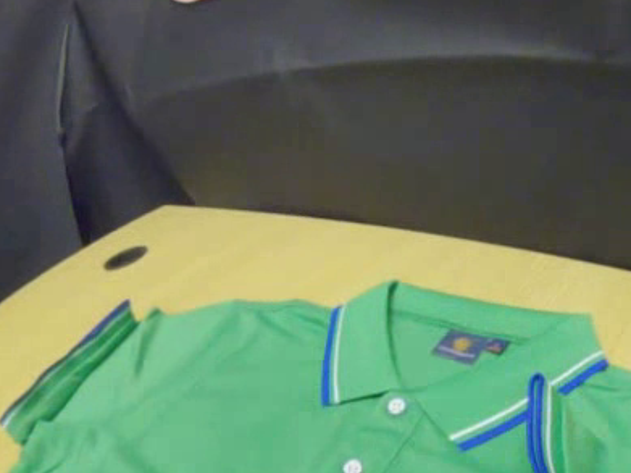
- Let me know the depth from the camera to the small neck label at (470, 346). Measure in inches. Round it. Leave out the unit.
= 11
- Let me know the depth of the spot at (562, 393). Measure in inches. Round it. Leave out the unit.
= 9
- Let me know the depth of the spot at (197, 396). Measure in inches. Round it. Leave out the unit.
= 11
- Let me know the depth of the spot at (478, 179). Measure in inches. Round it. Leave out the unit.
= 16
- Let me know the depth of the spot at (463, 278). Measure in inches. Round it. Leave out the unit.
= 15
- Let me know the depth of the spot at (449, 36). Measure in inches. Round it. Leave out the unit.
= 15
